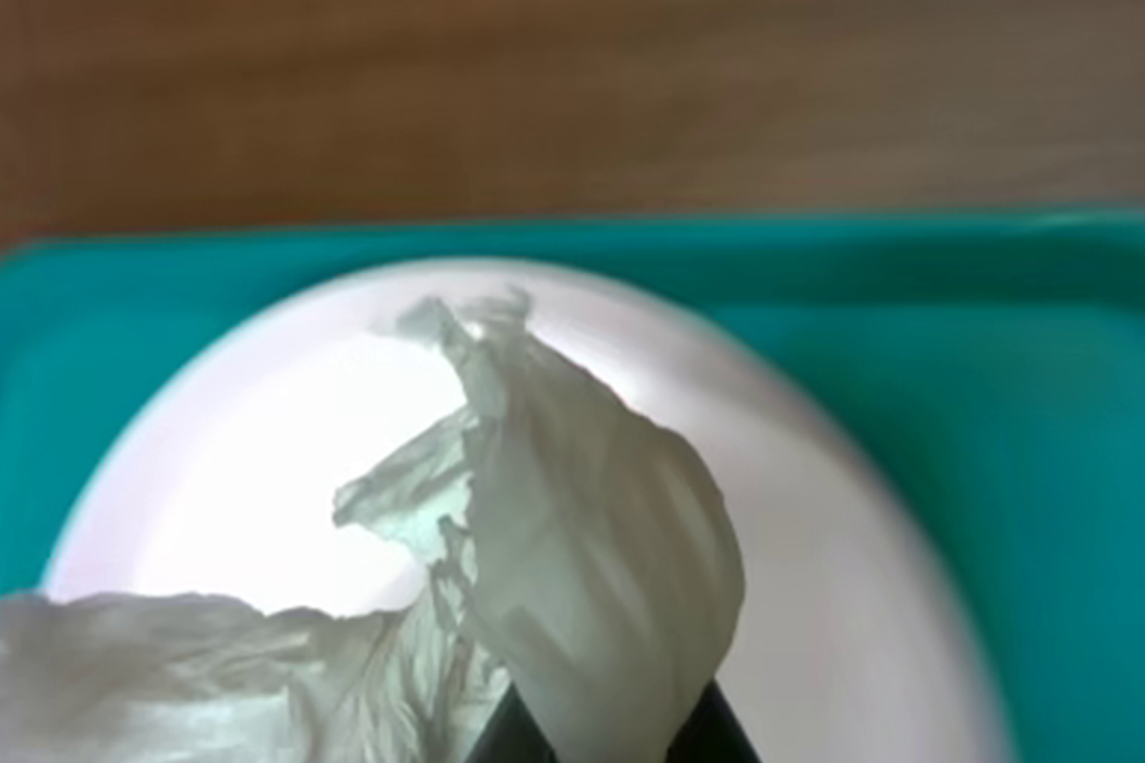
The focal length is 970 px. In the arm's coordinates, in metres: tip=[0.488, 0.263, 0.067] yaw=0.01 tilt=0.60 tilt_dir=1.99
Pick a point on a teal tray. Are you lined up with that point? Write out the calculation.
Teal tray: pixel (1110, 390)
Where the gripper would land, going straight down: (719, 586)
Gap right in the image ~ 0.061 m
Gap up in the image ~ 0.031 m
Image right, in the arm's axes = (cos(yaw), sin(yaw)) = (cos(0.01), sin(0.01)) = (1.000, 0.010)
Image up, in the arm's axes = (-sin(yaw), cos(yaw)) = (-0.010, 1.000)
Move = gap right * image right + gap up * image up = 0.061 * (1.000, 0.010) + 0.031 * (-0.010, 1.000) = (0.061, 0.032) m
Target = tip + move = (0.488, 0.263) + (0.061, 0.032) = (0.549, 0.295) m
Length of the move = sqrt(0.061**2 + 0.032**2) = 0.069 m
Lined up (within 0.02 m)? 0.069 >= 0.02, so no
